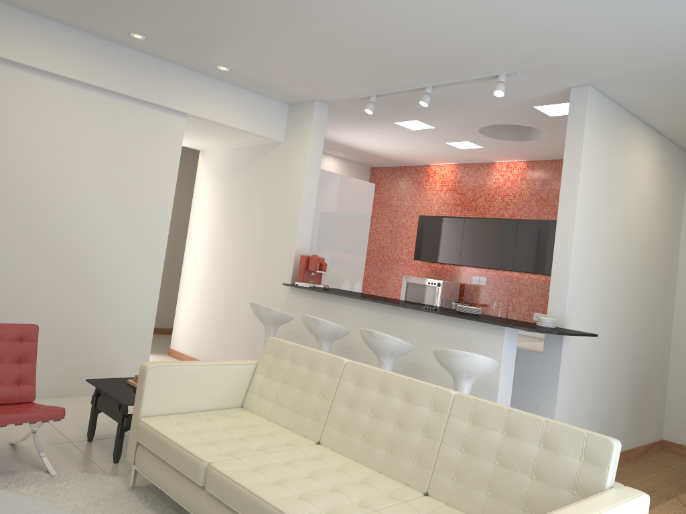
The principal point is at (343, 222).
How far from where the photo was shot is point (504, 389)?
14.4 ft

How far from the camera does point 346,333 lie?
201 inches

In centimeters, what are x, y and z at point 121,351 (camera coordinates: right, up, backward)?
(-208, -121, -558)

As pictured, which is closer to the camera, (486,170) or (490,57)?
(490,57)

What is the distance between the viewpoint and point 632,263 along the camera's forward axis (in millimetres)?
5559

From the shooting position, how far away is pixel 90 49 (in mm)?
5199

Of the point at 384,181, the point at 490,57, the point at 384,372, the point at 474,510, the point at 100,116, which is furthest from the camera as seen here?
the point at 384,181

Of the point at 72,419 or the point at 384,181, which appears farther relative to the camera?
the point at 384,181

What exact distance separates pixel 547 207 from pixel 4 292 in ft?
20.1

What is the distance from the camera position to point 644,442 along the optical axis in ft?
19.5

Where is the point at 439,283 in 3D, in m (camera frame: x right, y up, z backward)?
(1.31, -0.84, -8.08)

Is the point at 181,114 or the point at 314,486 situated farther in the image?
the point at 181,114

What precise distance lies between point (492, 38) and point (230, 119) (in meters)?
3.01

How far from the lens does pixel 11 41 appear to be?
4770mm

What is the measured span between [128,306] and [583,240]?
4.11 metres

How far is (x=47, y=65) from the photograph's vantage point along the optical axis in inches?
196

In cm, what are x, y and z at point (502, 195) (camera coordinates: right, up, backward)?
(219, 37, -812)

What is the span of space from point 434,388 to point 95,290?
361 cm

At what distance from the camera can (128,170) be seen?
219 inches

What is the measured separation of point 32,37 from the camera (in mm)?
4877

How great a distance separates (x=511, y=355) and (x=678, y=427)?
121 inches

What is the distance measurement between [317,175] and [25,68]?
9.49ft

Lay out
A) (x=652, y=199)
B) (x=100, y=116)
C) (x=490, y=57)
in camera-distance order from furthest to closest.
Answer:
(x=652, y=199) → (x=100, y=116) → (x=490, y=57)
